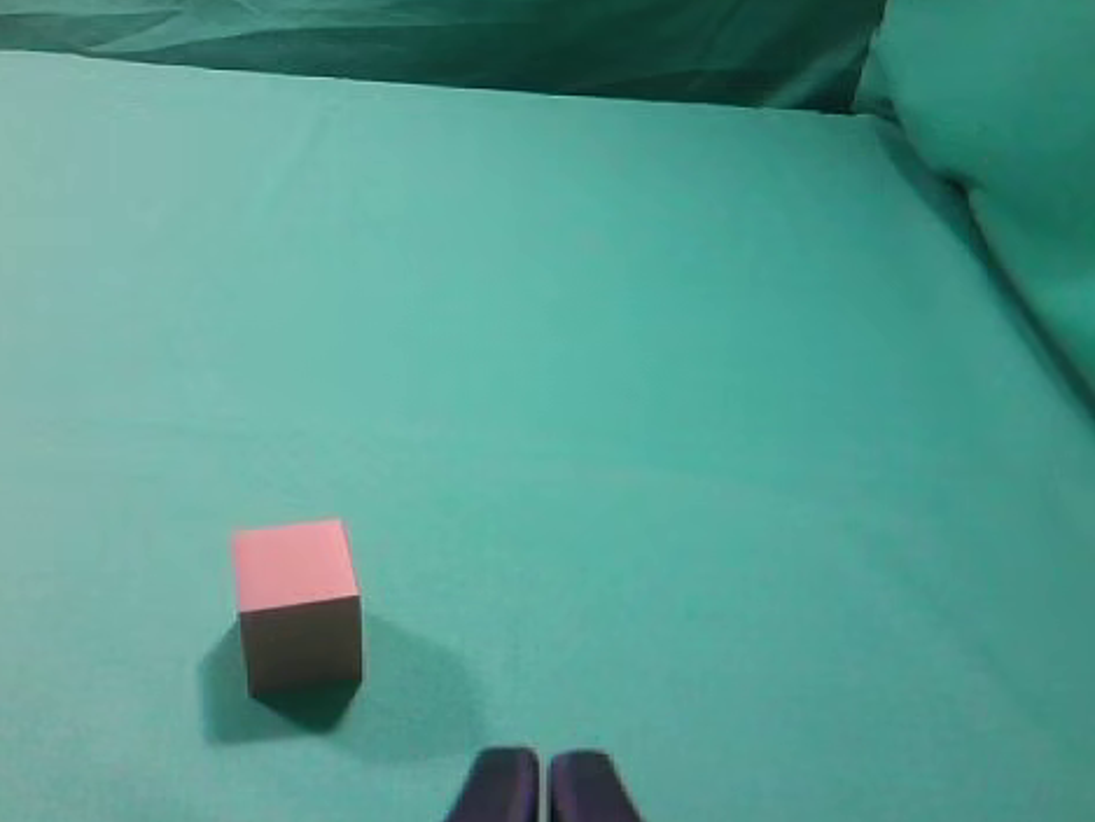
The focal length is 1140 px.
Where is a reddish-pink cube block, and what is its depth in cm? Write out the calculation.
Pixel: (297, 582)
Opposite edges: (288, 527), (309, 682)
Apparent size = √((309 - 288)² + (682 - 527)²) = 156 px
Real size ≈ 4.1 cm
Distance from the camera = focal length × real size / apparent size = 1140 × 4.1 / 156 = 30.0 cm
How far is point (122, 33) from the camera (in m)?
0.704
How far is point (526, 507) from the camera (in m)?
0.367
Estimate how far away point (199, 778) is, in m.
0.278
